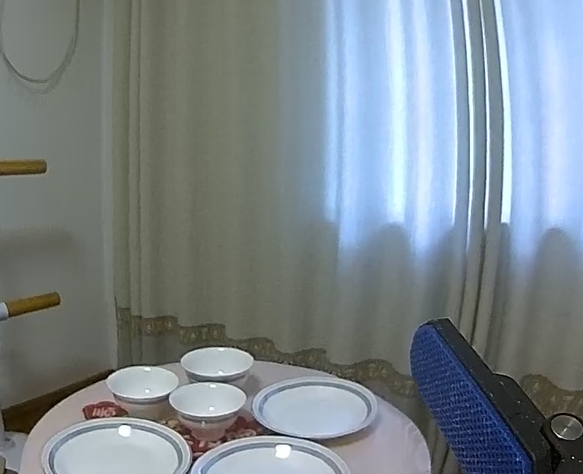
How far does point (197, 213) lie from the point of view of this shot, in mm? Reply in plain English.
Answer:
The depth of point (197, 213) is 2080 mm.
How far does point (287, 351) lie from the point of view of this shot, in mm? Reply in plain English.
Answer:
The depth of point (287, 351) is 1956 mm.
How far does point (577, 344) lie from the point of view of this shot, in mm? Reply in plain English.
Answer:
The depth of point (577, 344) is 1473 mm.
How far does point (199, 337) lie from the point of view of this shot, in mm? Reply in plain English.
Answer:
The depth of point (199, 337) is 2135 mm.
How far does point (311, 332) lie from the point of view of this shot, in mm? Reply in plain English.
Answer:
The depth of point (311, 332) is 1926 mm.
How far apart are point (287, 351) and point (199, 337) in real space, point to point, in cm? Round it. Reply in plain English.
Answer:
A straight line from point (287, 351) to point (199, 337) would be 42 cm long.
